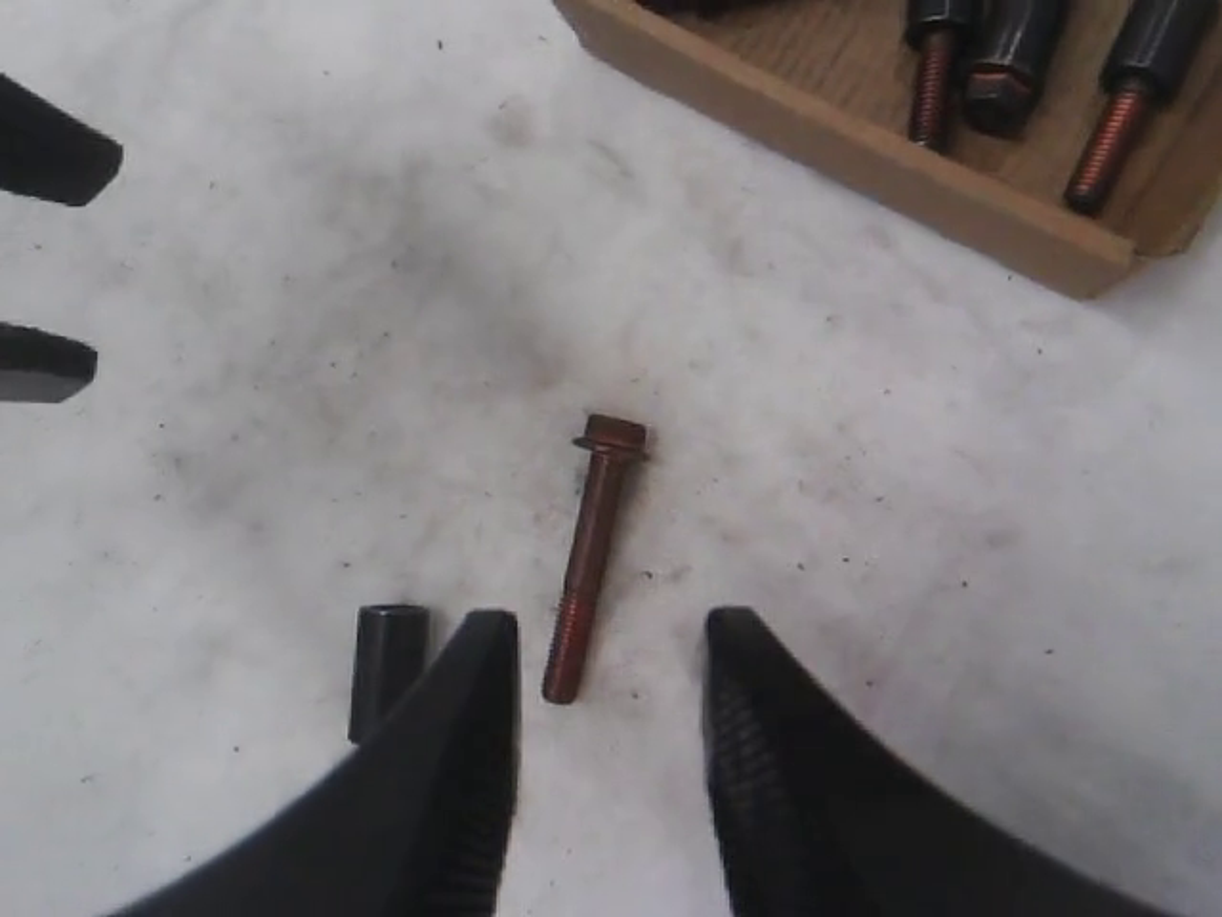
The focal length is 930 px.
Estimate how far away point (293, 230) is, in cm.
27.3
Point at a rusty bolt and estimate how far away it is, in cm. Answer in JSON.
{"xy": [594, 551], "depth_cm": 23.5}
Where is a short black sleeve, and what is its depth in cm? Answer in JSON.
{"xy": [386, 669], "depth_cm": 23.6}
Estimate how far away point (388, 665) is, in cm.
23.7
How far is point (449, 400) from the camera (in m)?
0.257
